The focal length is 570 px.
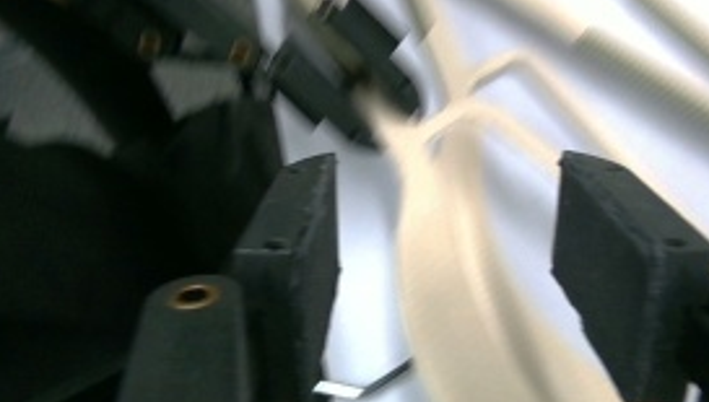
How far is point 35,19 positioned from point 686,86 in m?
0.40

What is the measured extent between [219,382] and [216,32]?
11.7cm

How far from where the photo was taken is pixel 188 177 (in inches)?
13.08

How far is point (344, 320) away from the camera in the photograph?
167 mm

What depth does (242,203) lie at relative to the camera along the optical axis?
0.32 metres

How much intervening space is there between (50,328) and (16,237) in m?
0.04

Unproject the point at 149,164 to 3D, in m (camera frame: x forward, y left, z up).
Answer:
(0.344, 0.120, 0.022)

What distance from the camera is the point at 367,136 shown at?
0.17 meters

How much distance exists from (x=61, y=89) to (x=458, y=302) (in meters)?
1.31

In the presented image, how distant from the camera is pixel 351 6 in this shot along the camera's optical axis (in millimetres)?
153

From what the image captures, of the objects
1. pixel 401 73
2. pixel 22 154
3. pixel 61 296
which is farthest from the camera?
pixel 22 154

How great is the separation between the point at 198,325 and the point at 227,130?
0.30m

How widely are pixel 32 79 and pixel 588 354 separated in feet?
4.63

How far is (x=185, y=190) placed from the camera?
32.4 cm

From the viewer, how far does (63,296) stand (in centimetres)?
21.0

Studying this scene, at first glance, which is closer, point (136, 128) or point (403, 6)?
point (403, 6)

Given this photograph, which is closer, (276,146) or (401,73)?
(401,73)

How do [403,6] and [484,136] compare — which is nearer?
[484,136]

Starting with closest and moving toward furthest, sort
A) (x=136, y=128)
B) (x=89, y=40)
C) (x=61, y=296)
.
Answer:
(x=61, y=296)
(x=89, y=40)
(x=136, y=128)

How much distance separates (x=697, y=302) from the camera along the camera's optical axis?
6.8 centimetres

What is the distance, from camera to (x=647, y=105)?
17.2cm

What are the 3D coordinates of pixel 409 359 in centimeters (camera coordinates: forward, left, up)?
(15.6, -1.5, -4.3)

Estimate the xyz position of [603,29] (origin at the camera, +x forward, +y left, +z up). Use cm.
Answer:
(19.0, -8.9, 6.1)
